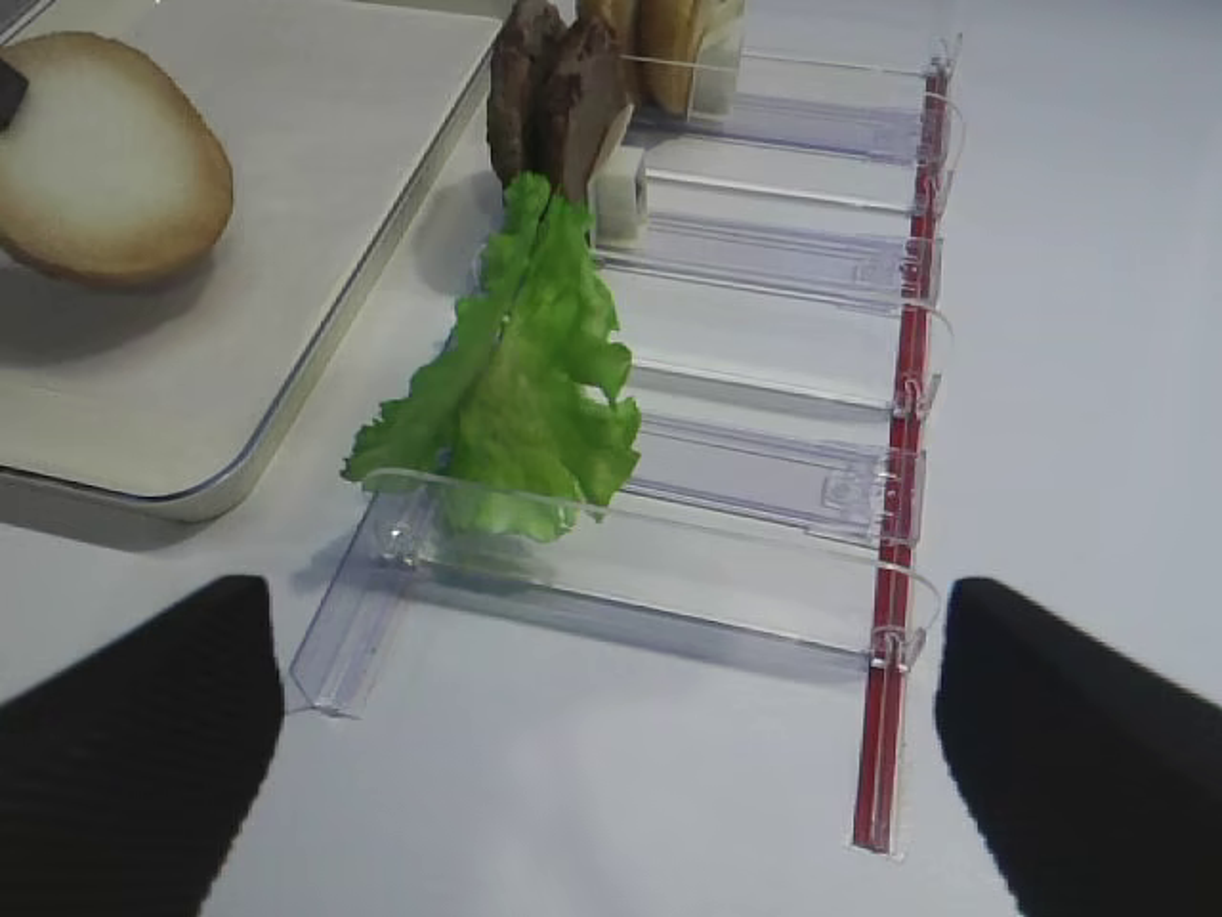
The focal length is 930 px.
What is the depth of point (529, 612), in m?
0.30
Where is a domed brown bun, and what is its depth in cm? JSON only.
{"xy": [117, 176], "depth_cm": 34.5}
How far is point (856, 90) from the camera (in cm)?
45.2
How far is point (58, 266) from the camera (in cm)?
33.0
